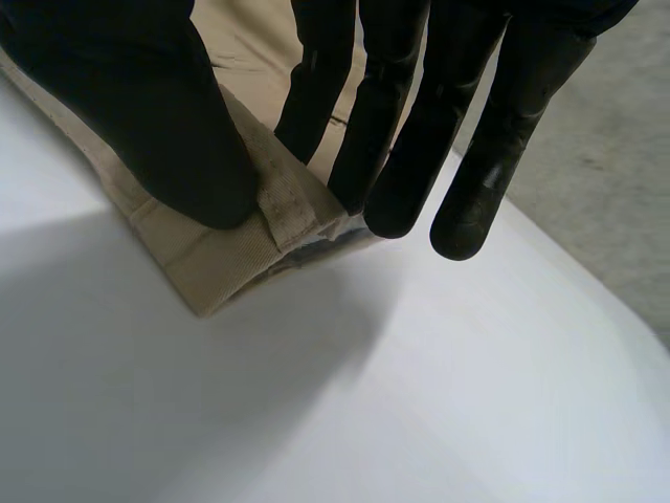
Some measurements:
In this image, the depth of the spot at 545,279 is roughly 0.519 m.
Relative to the camera, the spot at 528,198 sits at a depth of 0.614 m.
The spot at 662,196 has a depth from the camera of 0.547 m.
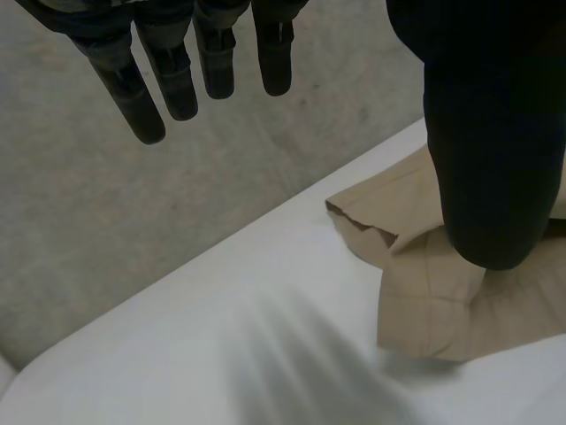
In this image, the depth of the spot at 115,263 is roughly 0.605 m.
Relative to the camera, the spot at 95,358 sits at a depth of 0.492 m.
The spot at 172,121 has a depth from the camera of 0.597 m.
